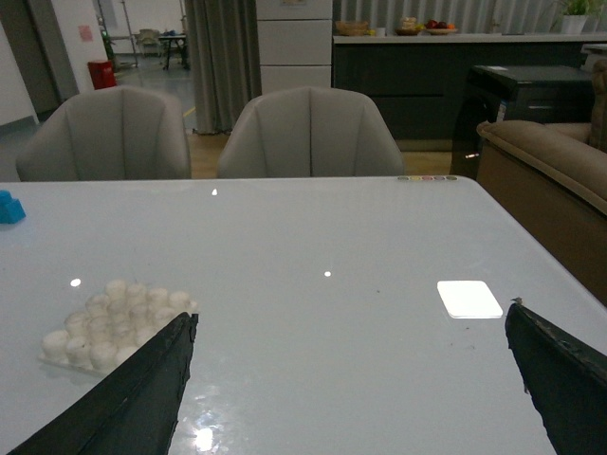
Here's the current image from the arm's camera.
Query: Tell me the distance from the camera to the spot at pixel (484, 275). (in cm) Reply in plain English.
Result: The spot at pixel (484, 275) lies at roughly 55.8 cm from the camera.
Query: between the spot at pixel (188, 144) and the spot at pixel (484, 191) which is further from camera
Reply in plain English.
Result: Measured from the camera, the farther of the spot at pixel (188, 144) and the spot at pixel (484, 191) is the spot at pixel (188, 144).
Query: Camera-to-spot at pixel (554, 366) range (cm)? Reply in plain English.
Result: Along the camera's viewing axis, the spot at pixel (554, 366) is 8.2 cm out.
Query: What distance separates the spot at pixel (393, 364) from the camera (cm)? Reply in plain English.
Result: The distance between the lens and the spot at pixel (393, 364) is 41.9 cm.
